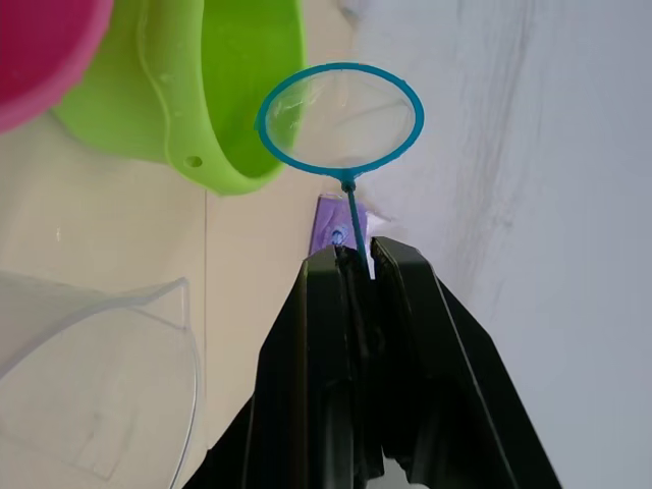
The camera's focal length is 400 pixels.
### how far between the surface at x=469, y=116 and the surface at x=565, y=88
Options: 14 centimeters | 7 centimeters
14 centimeters

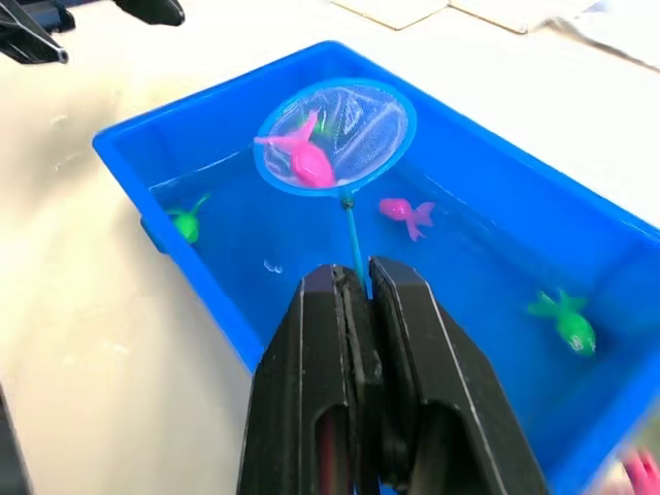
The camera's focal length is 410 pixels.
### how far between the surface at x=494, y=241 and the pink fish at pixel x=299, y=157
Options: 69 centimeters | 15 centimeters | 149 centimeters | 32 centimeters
15 centimeters

